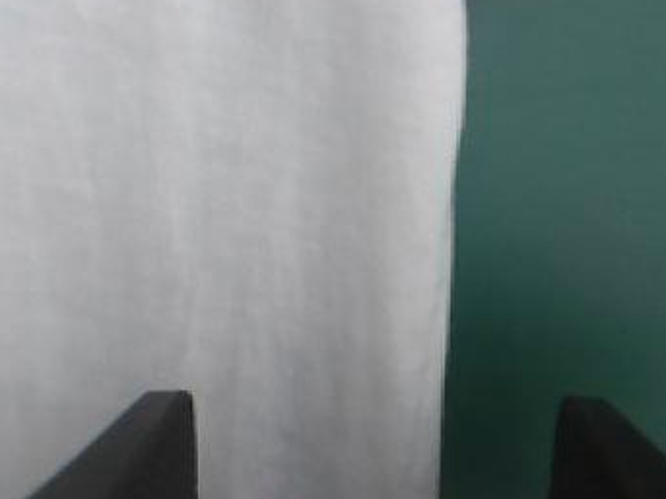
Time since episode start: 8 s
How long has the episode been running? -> It has been running for 8 seconds.
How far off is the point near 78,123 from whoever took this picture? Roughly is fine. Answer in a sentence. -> From the lens, the point near 78,123 is about 14 cm away.
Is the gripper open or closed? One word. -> Open
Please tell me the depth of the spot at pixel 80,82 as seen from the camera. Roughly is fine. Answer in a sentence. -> In camera coordinates, the spot at pixel 80,82 has a depth of 14 cm.
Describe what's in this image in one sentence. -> A close-up of pale grey-white fabric lying over a dark green surface, with two dark gripper fingertips at the bottom edge.
